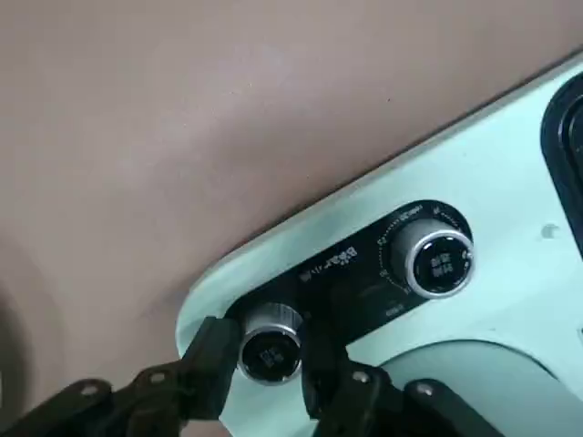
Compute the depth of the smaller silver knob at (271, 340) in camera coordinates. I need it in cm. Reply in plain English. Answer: Looking through the camera, the smaller silver knob at (271, 340) is about 16 cm away.
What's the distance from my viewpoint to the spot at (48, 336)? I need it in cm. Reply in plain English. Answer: The estimated depth of the spot at (48, 336) from the camera is 22 cm.
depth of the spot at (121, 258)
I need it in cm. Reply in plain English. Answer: The depth of the spot at (121, 258) is 22 cm.
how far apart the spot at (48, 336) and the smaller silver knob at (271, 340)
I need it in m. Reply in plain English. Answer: Measured point to point, the spot at (48, 336) and the smaller silver knob at (271, 340) are 0.16 m apart.
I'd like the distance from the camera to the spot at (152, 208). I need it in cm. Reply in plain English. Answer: The spot at (152, 208) appears at a camera distance of 21 cm.
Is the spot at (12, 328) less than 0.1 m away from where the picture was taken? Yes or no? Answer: no
